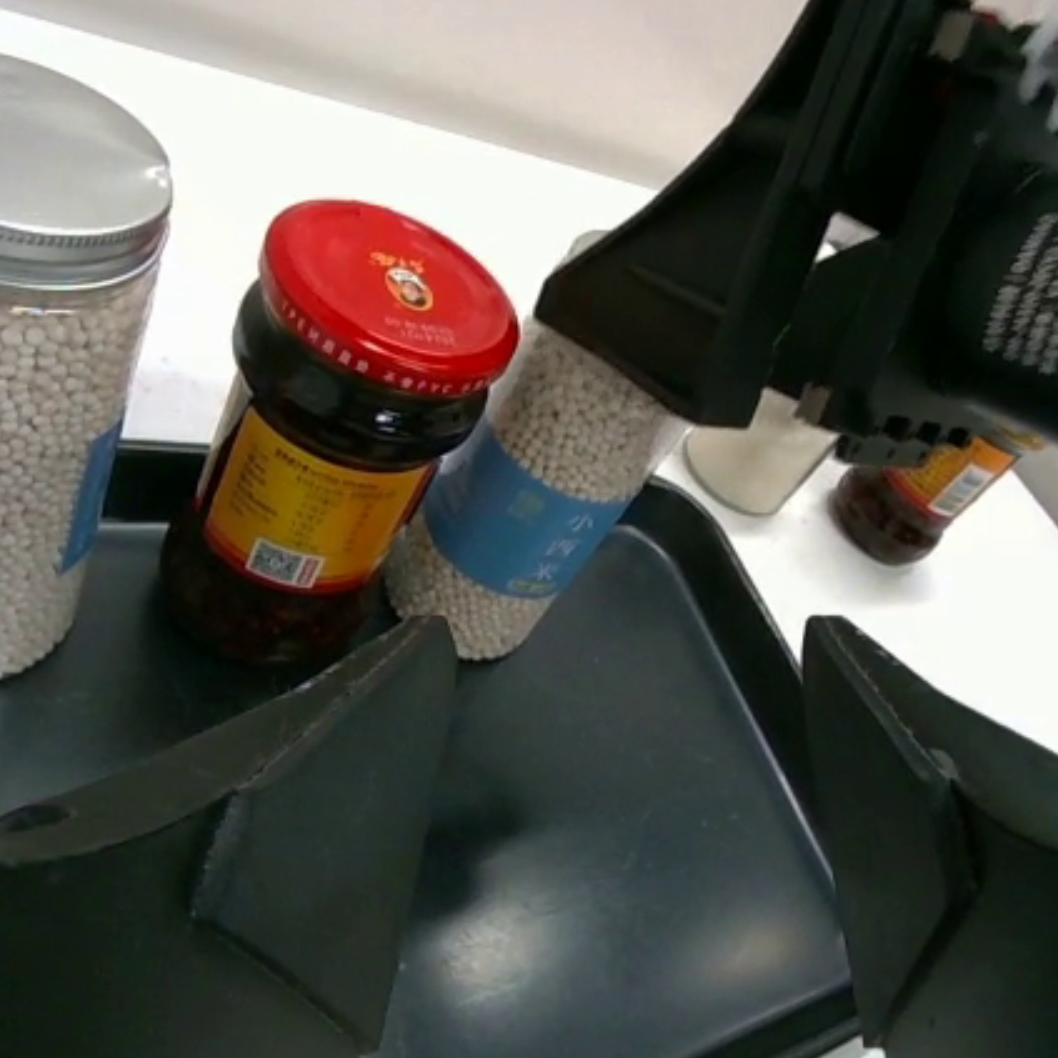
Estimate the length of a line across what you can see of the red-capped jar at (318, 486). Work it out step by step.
True size ≈ 13.9 cm
Edges: (255, 661), (415, 224)
Size in pixels = √((415 - 255)² + (661 - 224)²) = 465 px
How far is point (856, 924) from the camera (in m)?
0.111
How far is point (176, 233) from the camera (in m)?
0.420
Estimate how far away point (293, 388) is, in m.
0.231
